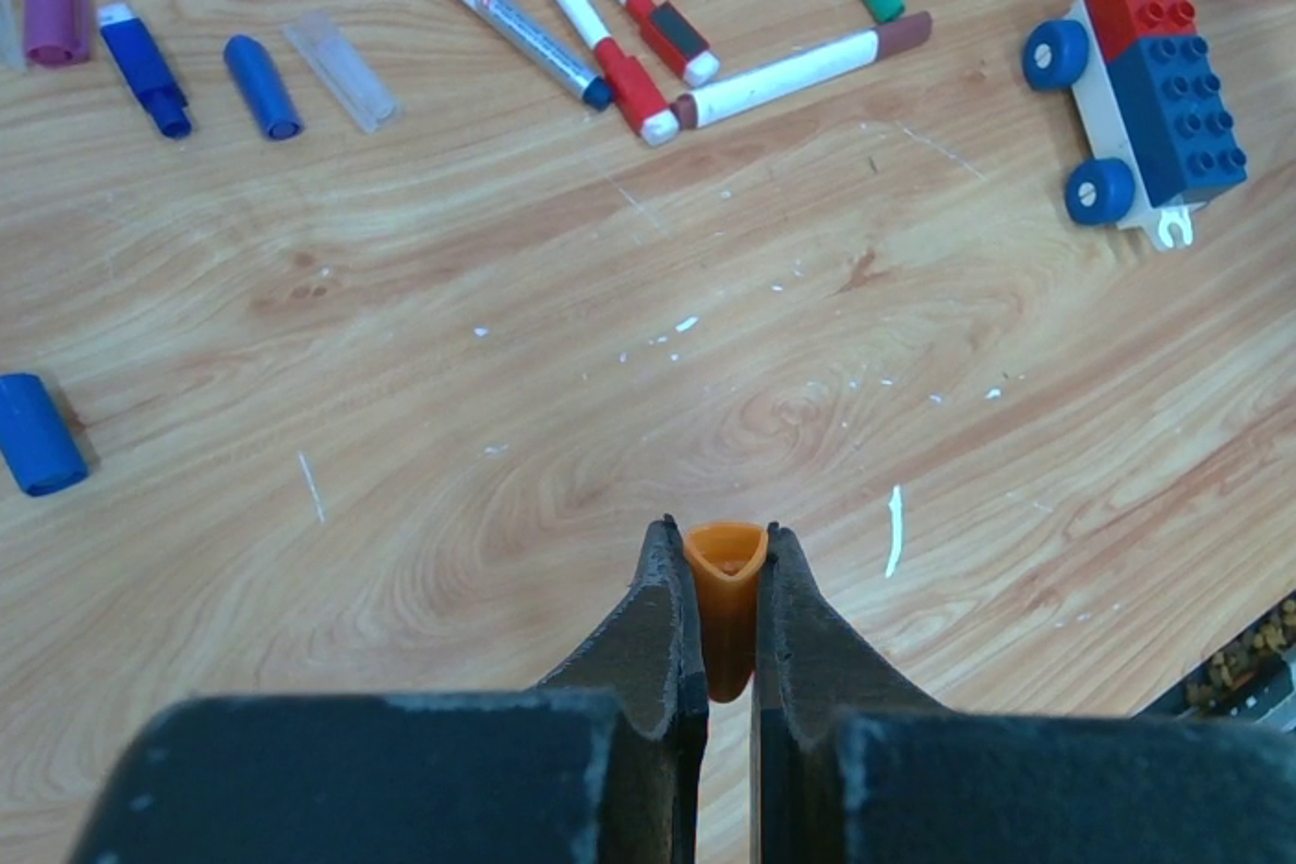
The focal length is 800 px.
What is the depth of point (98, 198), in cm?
23.9
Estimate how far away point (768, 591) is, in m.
0.109
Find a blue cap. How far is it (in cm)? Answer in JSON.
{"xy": [12, 397], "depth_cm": 21.2}
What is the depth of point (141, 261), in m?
0.239
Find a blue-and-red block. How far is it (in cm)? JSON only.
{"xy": [1191, 161], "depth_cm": 30.3}
